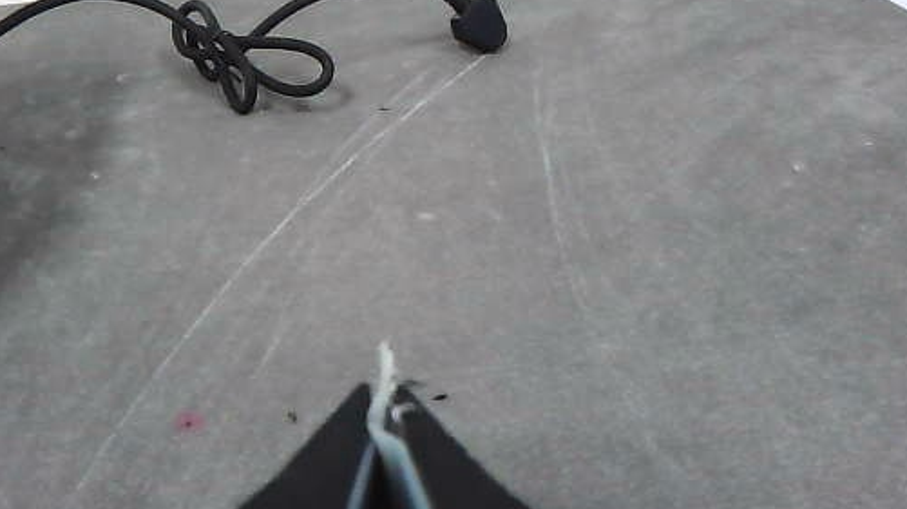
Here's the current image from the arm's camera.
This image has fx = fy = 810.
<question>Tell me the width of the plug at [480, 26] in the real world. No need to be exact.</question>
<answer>0.03 m</answer>
